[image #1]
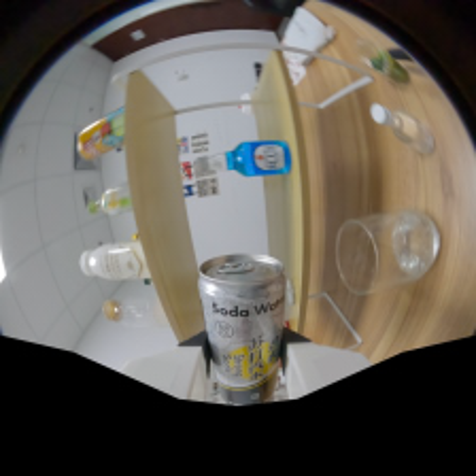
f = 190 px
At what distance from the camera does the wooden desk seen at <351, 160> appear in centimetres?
27.1 centimetres
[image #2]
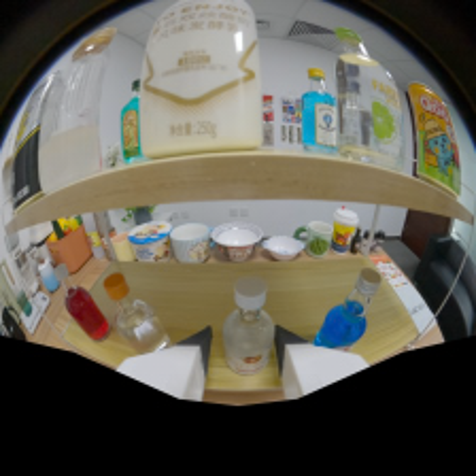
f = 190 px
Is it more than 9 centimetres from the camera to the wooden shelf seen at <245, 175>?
no
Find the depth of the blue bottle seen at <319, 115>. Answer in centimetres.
12.5 centimetres
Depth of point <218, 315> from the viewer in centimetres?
20.0 centimetres
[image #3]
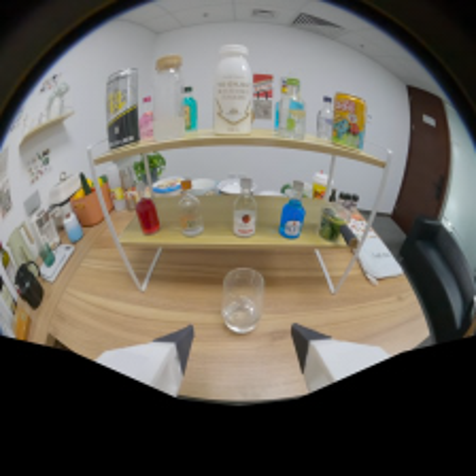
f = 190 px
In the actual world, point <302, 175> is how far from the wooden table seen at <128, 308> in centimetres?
217.1 centimetres
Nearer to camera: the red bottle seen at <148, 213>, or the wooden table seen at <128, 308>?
the red bottle
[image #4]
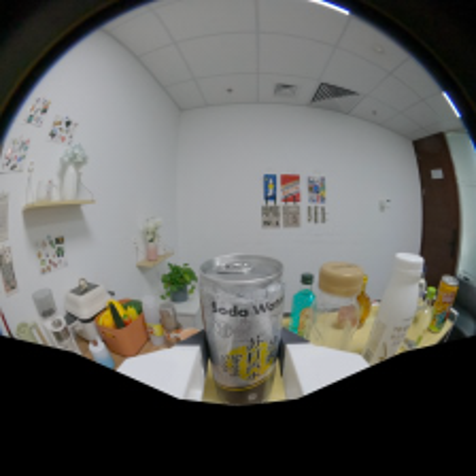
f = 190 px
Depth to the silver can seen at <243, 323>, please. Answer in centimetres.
8.6 centimetres
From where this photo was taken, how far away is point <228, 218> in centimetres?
194.5 centimetres
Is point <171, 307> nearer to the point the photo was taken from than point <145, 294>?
yes
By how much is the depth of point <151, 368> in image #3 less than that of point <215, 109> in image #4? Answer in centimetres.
171.4 centimetres
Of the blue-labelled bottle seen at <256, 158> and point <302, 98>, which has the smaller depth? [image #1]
the blue-labelled bottle seen at <256, 158>
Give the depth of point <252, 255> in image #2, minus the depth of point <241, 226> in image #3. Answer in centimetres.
28.0 centimetres
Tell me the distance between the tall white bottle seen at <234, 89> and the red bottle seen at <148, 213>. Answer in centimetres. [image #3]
24.3 centimetres
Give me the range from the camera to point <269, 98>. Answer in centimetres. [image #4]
162.3 centimetres
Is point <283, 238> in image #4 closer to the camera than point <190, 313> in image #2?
no
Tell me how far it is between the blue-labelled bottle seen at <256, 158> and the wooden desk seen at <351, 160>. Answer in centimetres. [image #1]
22.3 centimetres
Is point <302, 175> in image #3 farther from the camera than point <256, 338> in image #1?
yes
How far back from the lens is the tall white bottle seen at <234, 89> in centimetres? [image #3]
17.5 centimetres
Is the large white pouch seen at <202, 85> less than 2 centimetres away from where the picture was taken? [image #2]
no
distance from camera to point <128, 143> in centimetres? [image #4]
98.6 centimetres
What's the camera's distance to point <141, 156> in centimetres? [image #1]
16.7 centimetres
